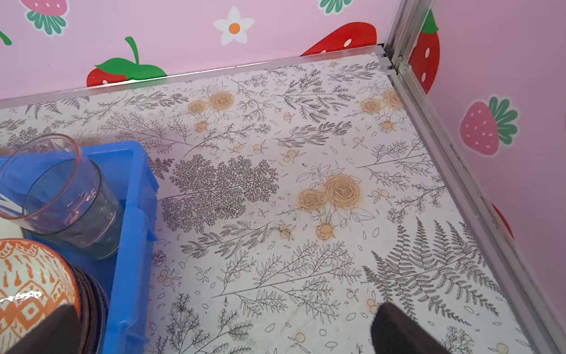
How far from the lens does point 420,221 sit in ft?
1.259

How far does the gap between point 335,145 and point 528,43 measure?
21.2 cm

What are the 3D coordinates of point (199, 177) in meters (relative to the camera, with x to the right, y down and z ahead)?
(-0.114, 0.000, 0.398)

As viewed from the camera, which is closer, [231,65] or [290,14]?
[290,14]

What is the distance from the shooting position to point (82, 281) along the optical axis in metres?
0.234

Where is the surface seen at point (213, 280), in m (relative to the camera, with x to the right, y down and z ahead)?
(-0.078, 0.106, 0.336)

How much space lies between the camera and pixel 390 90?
1.588 ft

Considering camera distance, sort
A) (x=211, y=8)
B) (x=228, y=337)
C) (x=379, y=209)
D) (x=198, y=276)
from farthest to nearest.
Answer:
(x=211, y=8), (x=379, y=209), (x=198, y=276), (x=228, y=337)

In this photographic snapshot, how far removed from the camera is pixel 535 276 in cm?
39.7

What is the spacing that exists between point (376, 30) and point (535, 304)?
1.311ft

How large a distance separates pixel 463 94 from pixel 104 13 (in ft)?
1.718

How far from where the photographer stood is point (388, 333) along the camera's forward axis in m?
0.098

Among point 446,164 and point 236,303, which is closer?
point 236,303

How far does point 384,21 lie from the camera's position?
529 millimetres

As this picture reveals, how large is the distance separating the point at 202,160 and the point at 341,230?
0.643ft

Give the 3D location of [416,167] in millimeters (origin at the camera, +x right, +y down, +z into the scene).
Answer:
(160, -13, 419)

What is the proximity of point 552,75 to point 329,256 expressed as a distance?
0.878 ft

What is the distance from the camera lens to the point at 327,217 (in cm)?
38.0

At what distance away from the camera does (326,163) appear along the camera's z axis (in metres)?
0.417

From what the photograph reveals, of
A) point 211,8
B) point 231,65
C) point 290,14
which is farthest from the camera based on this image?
point 231,65

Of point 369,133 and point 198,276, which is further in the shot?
point 369,133

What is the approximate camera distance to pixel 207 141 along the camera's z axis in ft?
1.403

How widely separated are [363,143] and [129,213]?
308 mm
